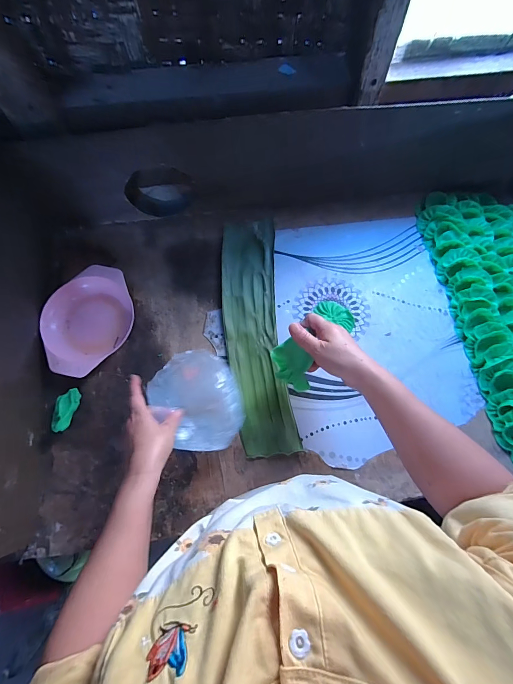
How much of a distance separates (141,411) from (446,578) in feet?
1.170

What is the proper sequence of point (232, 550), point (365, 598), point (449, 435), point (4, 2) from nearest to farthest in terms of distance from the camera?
point (365, 598)
point (232, 550)
point (449, 435)
point (4, 2)

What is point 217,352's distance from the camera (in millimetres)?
543

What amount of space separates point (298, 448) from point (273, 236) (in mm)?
374

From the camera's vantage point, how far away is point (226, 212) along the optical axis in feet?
2.003

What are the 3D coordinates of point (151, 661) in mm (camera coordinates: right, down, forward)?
(-66, 201, 201)

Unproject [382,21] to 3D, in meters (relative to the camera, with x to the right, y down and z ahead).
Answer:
(0.166, -0.423, 0.424)

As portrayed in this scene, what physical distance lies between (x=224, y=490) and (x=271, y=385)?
0.572 ft

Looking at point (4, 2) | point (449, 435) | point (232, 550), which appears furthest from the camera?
point (4, 2)

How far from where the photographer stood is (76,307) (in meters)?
0.548

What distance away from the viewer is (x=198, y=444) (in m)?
0.462

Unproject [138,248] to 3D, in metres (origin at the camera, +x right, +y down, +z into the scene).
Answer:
(-0.220, -0.174, 0.596)

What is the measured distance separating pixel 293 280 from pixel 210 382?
0.777 ft

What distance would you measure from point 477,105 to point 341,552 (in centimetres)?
63.6

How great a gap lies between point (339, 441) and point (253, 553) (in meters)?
0.278

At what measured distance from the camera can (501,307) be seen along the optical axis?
554 millimetres

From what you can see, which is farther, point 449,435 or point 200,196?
point 200,196

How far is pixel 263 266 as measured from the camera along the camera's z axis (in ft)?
1.926

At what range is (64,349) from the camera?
0.522 m

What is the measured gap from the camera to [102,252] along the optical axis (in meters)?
0.594

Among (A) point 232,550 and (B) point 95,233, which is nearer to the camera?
(A) point 232,550

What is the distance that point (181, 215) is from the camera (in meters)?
0.614
